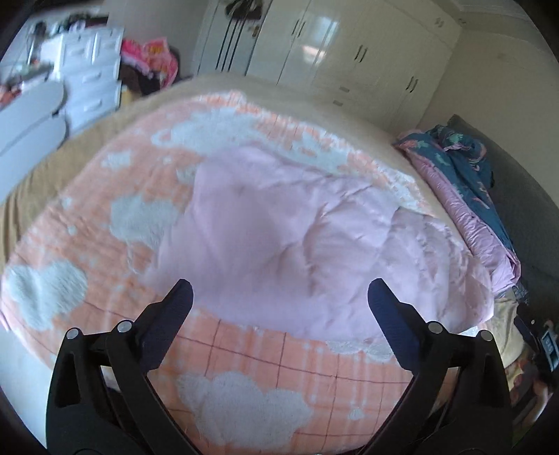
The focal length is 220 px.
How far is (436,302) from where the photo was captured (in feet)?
0.721

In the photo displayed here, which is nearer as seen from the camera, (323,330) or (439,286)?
(323,330)

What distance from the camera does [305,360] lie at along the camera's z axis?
20.9cm

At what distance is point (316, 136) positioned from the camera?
0.713 m

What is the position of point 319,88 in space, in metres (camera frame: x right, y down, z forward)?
(0.494, -1.639, 2.235)

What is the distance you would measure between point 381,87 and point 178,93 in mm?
2519

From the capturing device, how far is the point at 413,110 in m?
2.217

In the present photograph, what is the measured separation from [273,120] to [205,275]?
67.0 centimetres

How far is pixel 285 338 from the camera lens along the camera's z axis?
0.221m

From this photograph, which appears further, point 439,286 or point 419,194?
point 419,194

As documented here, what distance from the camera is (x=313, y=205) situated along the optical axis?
25.5 cm

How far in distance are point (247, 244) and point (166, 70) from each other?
216.5 cm

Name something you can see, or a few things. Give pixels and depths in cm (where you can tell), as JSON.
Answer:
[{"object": "bed", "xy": [31, 182]}, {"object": "orange cloud blanket", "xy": [261, 364], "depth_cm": 19.2}]

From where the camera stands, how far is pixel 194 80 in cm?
89.3

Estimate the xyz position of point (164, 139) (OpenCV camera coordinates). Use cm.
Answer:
(-25.7, -18.6, 40.7)

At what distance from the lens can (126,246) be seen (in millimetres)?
222

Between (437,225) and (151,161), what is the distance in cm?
61.9

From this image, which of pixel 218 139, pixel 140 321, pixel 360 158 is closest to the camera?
pixel 140 321
